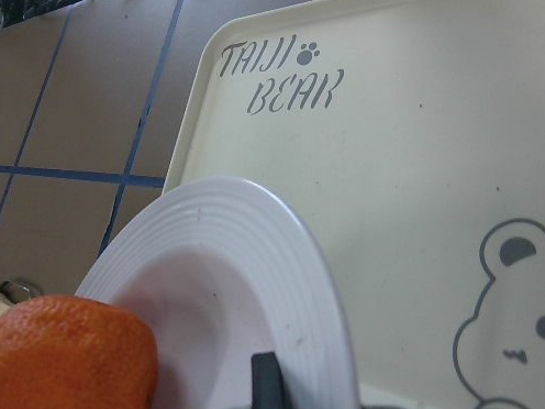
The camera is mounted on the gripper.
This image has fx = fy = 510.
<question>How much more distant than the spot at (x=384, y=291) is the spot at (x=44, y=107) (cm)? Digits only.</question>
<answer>34.9</answer>
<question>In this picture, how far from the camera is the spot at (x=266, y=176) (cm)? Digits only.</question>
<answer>37.9</answer>
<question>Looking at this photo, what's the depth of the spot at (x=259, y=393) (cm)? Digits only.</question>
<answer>13.6</answer>
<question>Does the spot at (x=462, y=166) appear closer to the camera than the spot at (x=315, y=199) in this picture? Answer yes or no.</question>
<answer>yes</answer>
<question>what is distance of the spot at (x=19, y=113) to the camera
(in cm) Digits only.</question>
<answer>68.7</answer>
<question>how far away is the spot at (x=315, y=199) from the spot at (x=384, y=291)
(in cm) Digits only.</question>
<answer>8.0</answer>
